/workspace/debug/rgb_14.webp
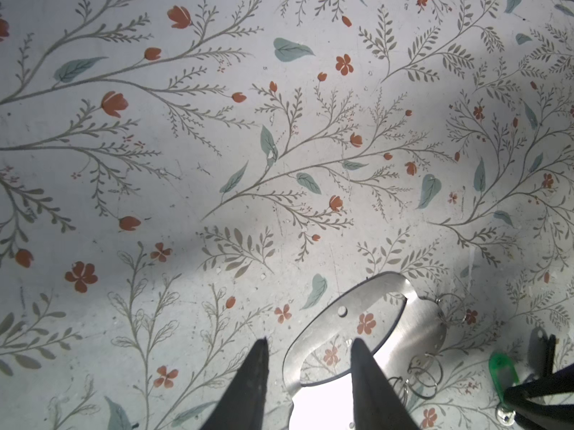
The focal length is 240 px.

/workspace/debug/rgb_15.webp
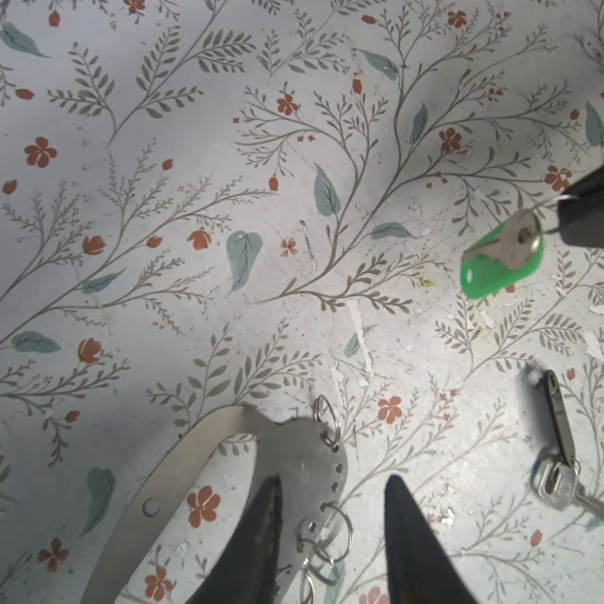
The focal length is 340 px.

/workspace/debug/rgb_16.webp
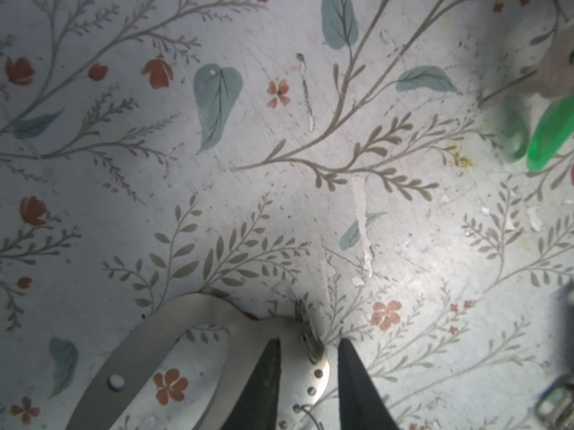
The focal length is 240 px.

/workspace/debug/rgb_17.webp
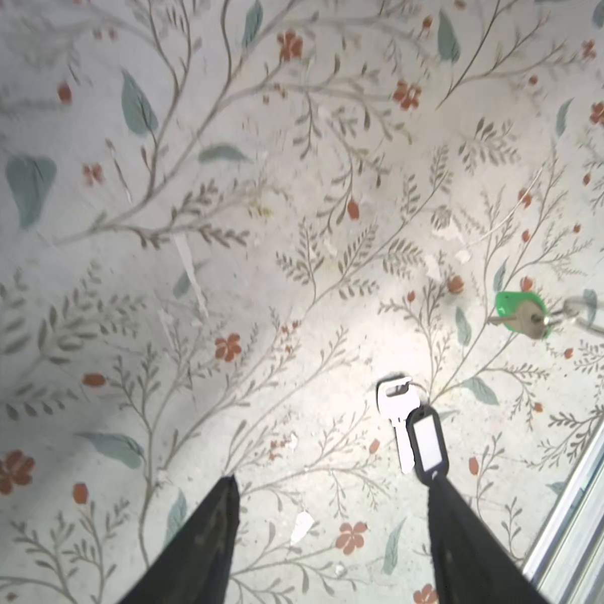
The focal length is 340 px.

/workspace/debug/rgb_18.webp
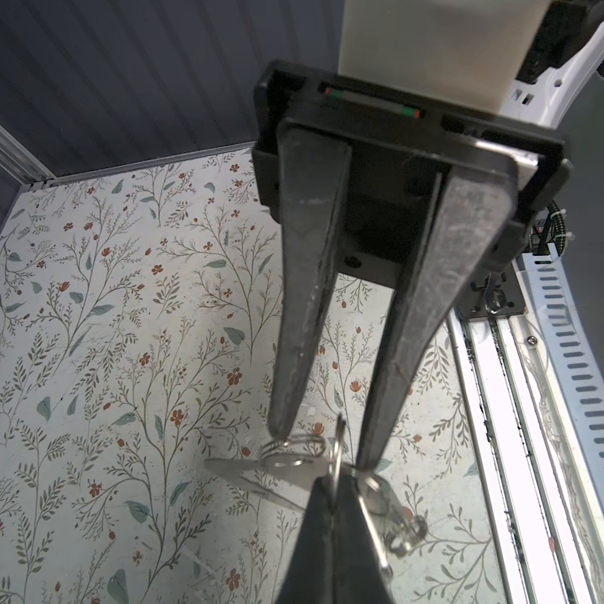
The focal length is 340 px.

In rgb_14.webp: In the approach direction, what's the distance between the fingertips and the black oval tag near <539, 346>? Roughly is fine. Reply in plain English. Roughly 0.09 meters.
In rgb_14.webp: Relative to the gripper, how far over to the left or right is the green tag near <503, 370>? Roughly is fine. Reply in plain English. Approximately 0.18 meters to the right.
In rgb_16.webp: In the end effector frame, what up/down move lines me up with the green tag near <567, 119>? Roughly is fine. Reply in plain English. 0.08 meters up.
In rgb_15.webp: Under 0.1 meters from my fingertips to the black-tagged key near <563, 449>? Nope.
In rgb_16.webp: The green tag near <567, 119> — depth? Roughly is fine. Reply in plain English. Its depth is about 0.08 meters.
